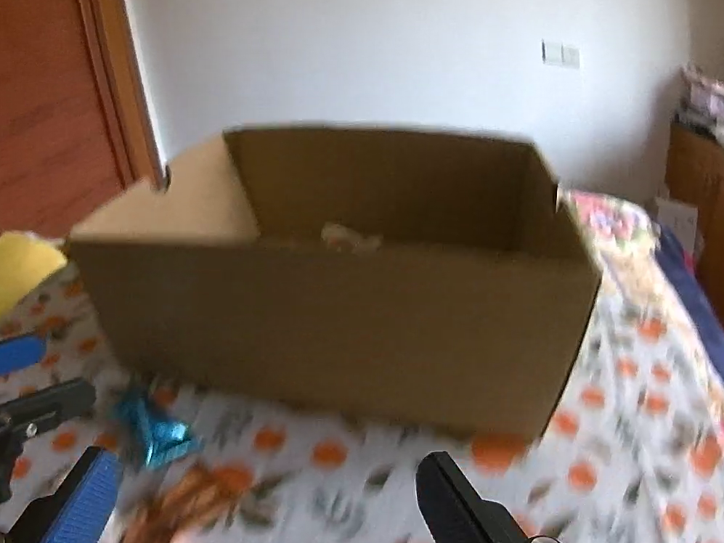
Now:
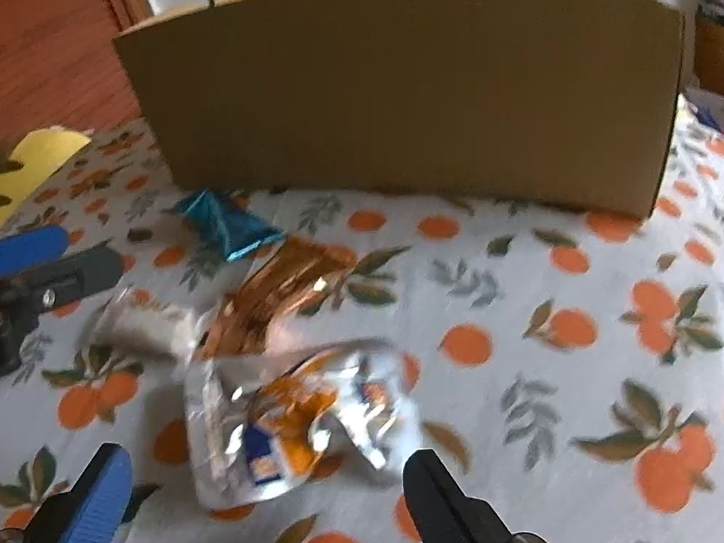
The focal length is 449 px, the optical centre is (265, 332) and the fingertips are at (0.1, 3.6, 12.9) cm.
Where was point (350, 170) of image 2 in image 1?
[265, 382]
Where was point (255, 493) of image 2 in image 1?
out of view
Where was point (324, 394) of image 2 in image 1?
out of view
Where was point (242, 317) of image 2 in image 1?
[152, 525]
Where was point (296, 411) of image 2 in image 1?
out of view
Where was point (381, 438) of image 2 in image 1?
out of view
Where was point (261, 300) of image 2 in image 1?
[168, 514]
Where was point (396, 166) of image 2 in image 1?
[302, 390]
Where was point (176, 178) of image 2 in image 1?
[117, 357]
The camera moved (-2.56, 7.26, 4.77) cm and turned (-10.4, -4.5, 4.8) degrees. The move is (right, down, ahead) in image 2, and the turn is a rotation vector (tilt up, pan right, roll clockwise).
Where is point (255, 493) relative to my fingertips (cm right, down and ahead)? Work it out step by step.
In image 1: out of view, so can't triangulate
Estimated depth ~ 12.9 cm
Right of the camera ~ -0.3 cm
Down from the camera ~ 4.9 cm
Offset = (right, down, depth) - fingertips = (-0.3, 4.9, 12.9) - (0.1, 3.6, 12.9) = (-0.4, 1.3, 0.0) cm
Between the fingers? maybe
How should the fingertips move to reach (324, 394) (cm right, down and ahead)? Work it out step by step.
In image 1: out of view, so can't triangulate
Estimated depth ~ 14.6 cm
Right of the camera = (x - centre x) * depth / focal length = (324 - 265) * 14.6 / 449 = 1.9 cm
Down from the camera = (y - centre y) * depth / focal length = (394 - 332) * 14.6 / 449 = 2.0 cm
Offset = (right, down, depth) - fingertips = (1.9, 2.0, 14.6) - (0.1, 3.6, 12.9) = (1.8, -1.6, 1.7) cm
Between the fingers? no
